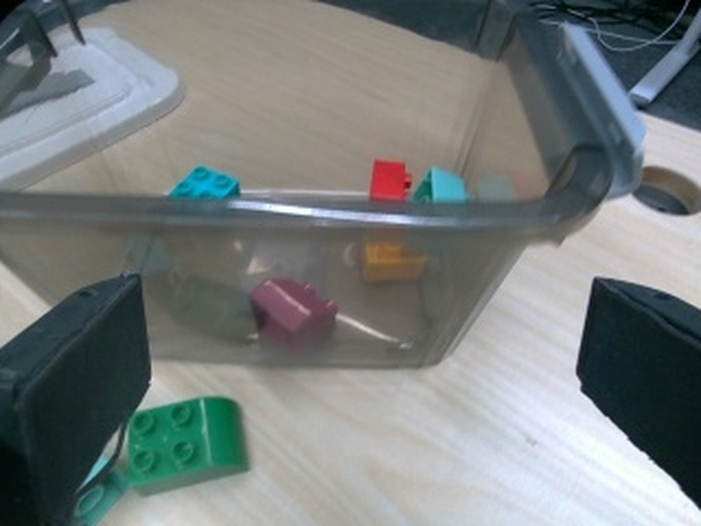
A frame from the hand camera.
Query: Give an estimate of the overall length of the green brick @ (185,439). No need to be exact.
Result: 5 cm.
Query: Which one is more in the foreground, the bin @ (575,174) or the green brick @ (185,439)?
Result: The bin.
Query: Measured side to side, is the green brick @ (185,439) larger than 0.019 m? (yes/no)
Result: Yes.
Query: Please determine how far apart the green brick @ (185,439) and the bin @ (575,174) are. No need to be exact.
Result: 18 cm.
